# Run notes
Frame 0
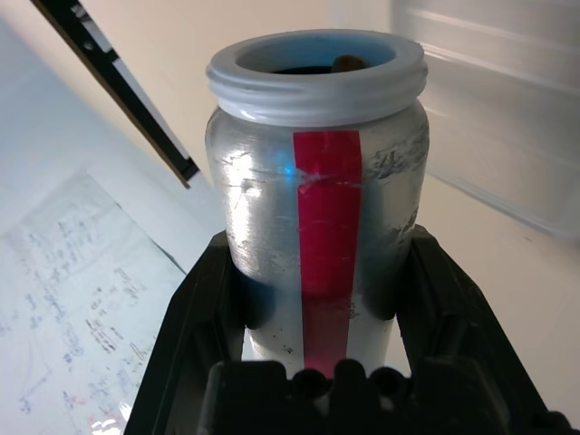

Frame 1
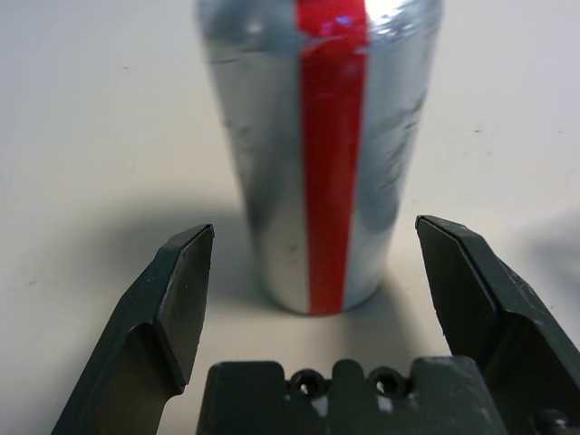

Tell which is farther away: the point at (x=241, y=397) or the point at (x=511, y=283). the point at (x=511, y=283)
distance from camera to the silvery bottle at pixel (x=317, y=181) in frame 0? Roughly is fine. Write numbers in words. seven centimetres
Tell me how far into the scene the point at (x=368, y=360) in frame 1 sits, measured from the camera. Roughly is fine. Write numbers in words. thirteen centimetres
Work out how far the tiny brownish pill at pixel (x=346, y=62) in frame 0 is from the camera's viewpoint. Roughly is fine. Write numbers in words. eight centimetres
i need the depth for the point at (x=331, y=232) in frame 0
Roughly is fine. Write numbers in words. eight centimetres
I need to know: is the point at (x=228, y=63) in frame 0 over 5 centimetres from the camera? yes
